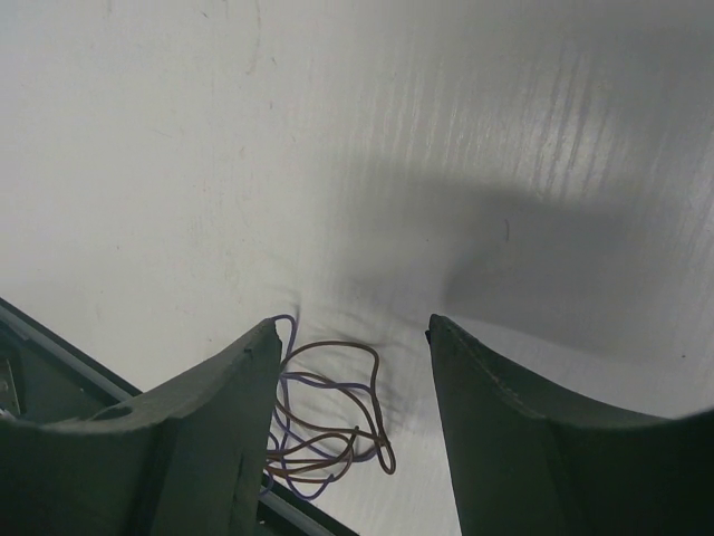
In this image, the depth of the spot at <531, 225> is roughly 0.138 m.
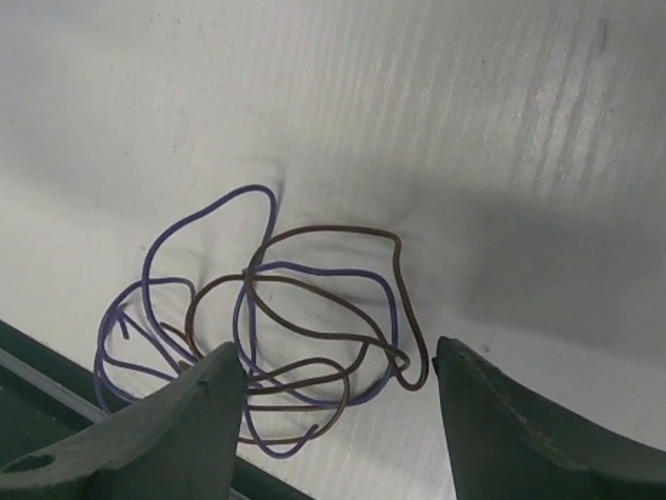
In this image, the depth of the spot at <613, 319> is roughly 0.142 m.
